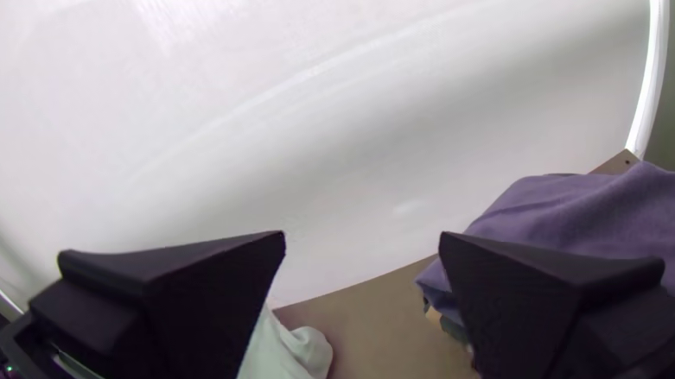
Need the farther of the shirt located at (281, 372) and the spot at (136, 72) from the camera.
the shirt located at (281, 372)
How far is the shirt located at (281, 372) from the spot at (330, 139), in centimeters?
26.2 cm
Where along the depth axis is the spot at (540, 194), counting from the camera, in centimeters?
17.7 cm
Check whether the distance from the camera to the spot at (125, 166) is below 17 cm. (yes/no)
no
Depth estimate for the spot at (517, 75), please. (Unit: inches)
10.7 in
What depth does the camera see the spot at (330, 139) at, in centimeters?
29.2 cm
